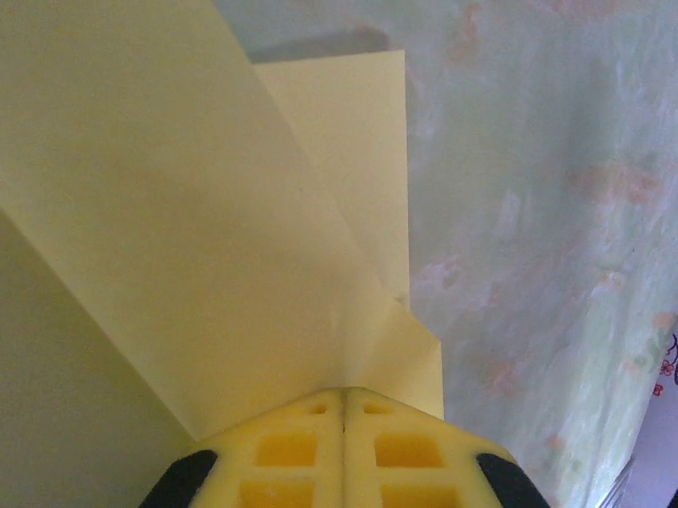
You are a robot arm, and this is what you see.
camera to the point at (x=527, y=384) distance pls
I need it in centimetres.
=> approx. 18.1 cm
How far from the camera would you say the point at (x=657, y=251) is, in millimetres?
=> approx. 307 mm
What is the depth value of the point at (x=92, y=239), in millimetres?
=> approx. 51 mm
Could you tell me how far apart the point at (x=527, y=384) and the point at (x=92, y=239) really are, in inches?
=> approx. 7.1 in
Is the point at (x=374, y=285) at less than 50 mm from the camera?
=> no
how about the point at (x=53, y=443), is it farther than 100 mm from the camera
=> no
